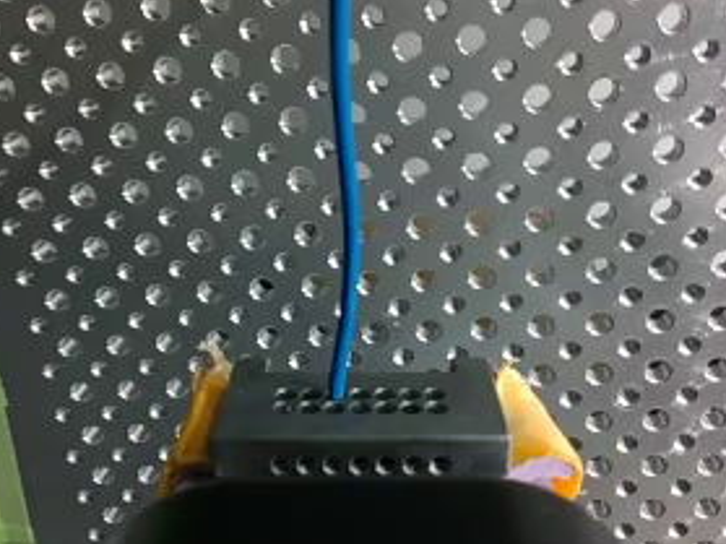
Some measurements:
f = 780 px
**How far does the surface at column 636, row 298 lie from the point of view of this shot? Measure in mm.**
275 mm

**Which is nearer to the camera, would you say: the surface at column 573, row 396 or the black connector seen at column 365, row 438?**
The black connector seen at column 365, row 438

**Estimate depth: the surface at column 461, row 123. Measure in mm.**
258 mm

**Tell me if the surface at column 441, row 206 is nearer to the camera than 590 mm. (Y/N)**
Y

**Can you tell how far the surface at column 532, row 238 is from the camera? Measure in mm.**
270 mm

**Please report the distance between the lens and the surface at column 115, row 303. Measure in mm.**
297 mm

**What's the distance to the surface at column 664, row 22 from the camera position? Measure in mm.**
242 mm

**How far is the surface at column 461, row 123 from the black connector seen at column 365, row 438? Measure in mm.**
166 mm

